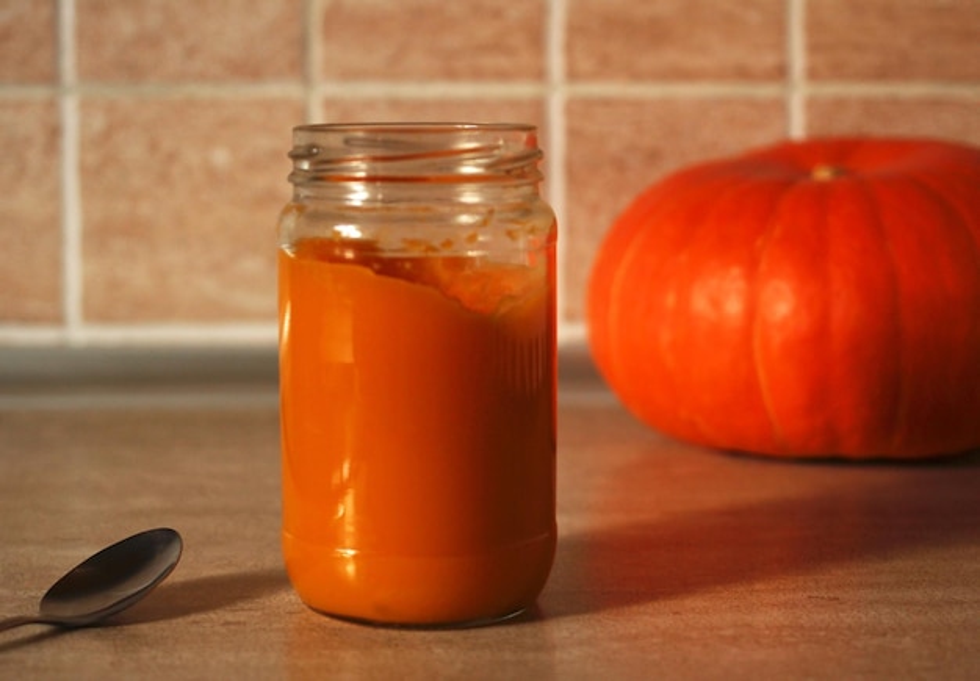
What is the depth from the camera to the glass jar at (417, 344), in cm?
66.3
